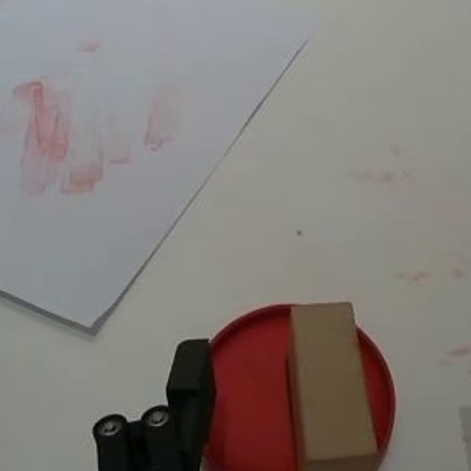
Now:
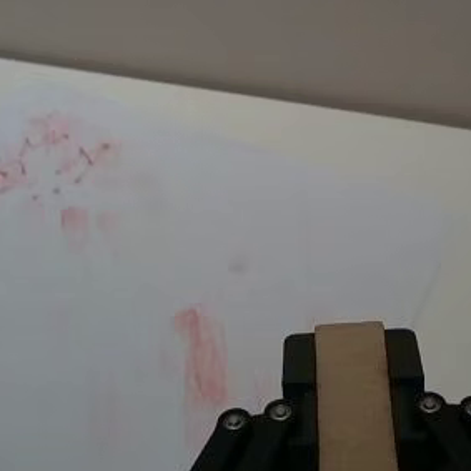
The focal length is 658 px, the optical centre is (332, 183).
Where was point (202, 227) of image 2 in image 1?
[53, 12]
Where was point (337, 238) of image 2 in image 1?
[194, 29]
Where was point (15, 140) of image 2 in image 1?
out of view
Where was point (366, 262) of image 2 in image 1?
[222, 49]
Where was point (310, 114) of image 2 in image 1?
out of view
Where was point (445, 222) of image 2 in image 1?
[304, 20]
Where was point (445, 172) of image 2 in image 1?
out of view
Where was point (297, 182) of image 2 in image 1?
out of view
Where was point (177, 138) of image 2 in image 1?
out of view
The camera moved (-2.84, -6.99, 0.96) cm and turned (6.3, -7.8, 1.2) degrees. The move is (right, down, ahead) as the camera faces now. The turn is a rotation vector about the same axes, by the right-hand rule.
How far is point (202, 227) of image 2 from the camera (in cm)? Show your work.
Match in image 1: (53, 12)
Lens distortion: small
Corrected for the turn = (53, 12) rotated by (-6.3, 7.8, -1.2) degrees = (156, 98)
Shift in y = 98 - 227 = -129 px
Pixels from centre = 98 - 183 = -85 px
Depth = (focal length * move down - pixels from centre * move ahead) / shift = (658 * (-6.99) - (-85) * 0.96) / (-129) = (-4599.42 - (-81.6)) / (-129) = -4517.82 / (-129) = 35.0 cm
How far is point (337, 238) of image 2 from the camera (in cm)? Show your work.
Match in image 1: (194, 29)
Lens distortion: small
Corrected for the turn = (194, 29) rotated by (-6.3, 7.8, -1.2) degrees = (285, 108)
Shift in y = 108 - 238 = -130 px
Pixels from centre = 108 - 183 = -75 px
Depth = (focal length * move down - pixels from centre * move ahead) / shift = (658 * (-6.99) - (-75) * 0.96) / (-130) = (-4599.42 - (-72)) / (-130) = -4527.42 / (-130) = 34.8 cm
